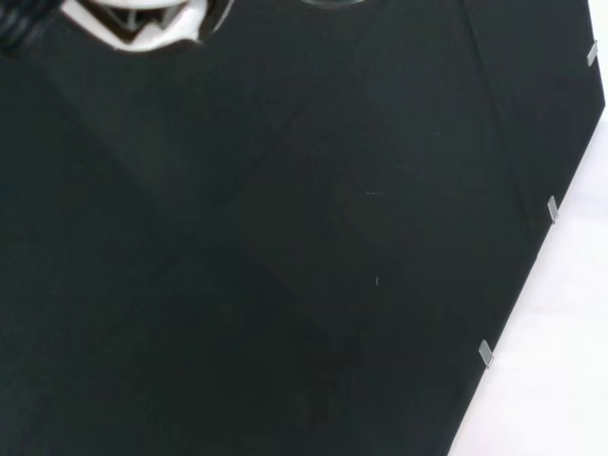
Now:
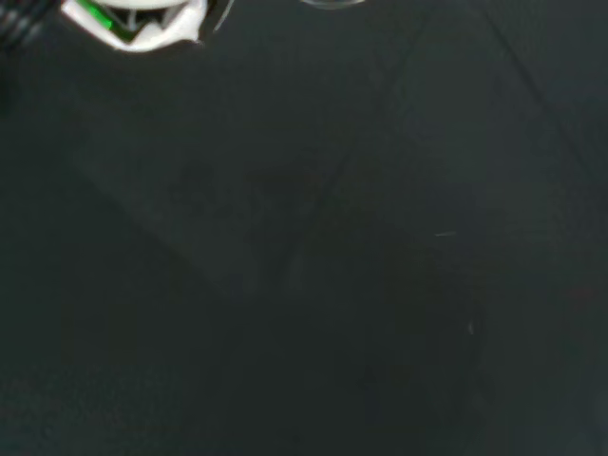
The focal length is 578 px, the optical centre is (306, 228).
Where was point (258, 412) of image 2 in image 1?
[178, 331]
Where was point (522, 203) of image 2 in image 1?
[445, 176]
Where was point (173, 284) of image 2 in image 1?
[118, 199]
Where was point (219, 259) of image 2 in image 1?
[167, 182]
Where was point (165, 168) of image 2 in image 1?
[128, 81]
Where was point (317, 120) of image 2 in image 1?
[283, 60]
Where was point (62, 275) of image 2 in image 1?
[9, 172]
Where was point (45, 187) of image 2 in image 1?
[4, 78]
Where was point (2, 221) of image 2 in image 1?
out of view
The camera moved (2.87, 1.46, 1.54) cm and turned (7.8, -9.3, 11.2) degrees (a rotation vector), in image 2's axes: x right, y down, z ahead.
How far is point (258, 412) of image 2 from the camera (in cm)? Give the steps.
Same point in image 1: (178, 331)
Lens distortion: small
With the camera's turn undone = (178, 331) rotated by (-7.8, 9.3, -11.2) degrees = (301, 426)
Shift in x = 301 - 258 = 43 px
Pixels from centre = 301 - 306 = -5 px
Depth = (focal length × move right - pixels from centre × move ahead) / shift = (578 × 2.87 - (-5) × 1.54) / 43 = (1658.86 - (-7.7)) / 43 = 1666.56 / 43 = 38.8 cm
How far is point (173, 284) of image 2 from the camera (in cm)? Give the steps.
Same point in image 1: (118, 199)
Lens distortion: small
With the camera's turn undone = (118, 199) rotated by (-7.8, 9.3, -11.2) degrees = (222, 304)
Shift in x = 222 - 173 = 49 px
Pixels from centre = 222 - 306 = -84 px
Depth = (focal length × move right - pixels from centre × move ahead) / shift = (578 × 2.87 - (-84) × 1.54) / 49 = (1658.86 - (-129.36)) / 49 = 1788.22 / 49 = 36.5 cm
